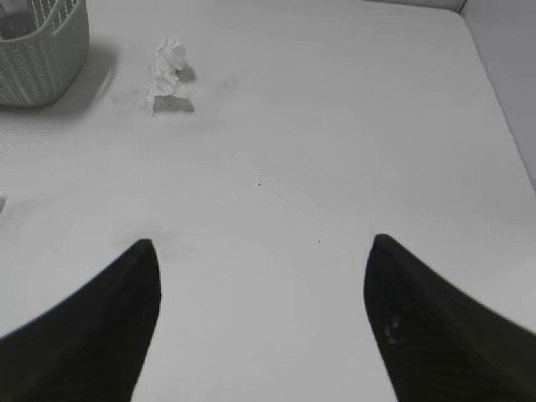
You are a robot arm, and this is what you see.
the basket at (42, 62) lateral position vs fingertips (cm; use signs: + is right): -20.4
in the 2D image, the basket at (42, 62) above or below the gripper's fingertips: above
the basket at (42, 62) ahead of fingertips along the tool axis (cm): 30.9
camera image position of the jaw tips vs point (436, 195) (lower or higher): lower
